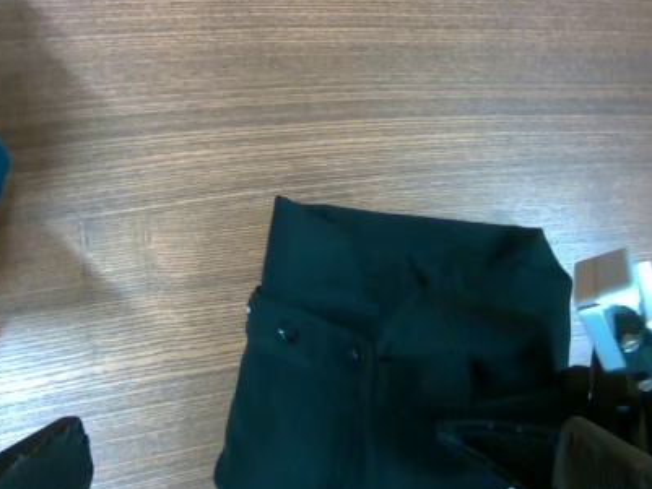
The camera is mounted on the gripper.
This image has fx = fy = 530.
**Question:** Lateral shift needed to align the end effector with the cloth located at x=408, y=315, in millimetres? Format: JSON Count right as positive.
**Answer:** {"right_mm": 44}

**Question:** Along the approach axis only, how far from the fingertips to the cloth located at x=408, y=315, in millimetres? Format: JSON
**Answer:** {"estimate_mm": 174}

